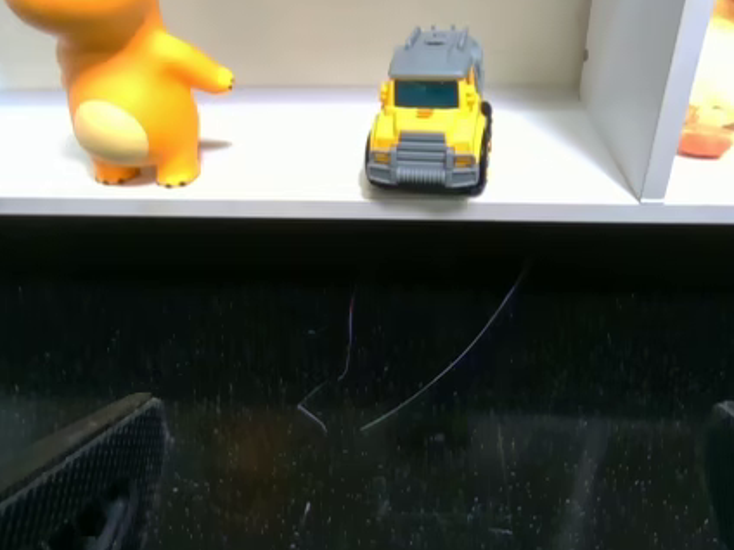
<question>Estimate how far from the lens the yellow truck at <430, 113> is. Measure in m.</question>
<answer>0.262 meters.</answer>
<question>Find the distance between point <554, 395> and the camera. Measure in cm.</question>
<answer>30.3 centimeters.</answer>
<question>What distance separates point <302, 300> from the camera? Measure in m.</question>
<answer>0.391 meters.</answer>
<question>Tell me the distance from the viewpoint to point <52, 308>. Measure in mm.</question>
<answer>399 millimeters.</answer>
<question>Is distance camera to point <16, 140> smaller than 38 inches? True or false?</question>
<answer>True.</answer>
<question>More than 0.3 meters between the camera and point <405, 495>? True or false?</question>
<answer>False.</answer>
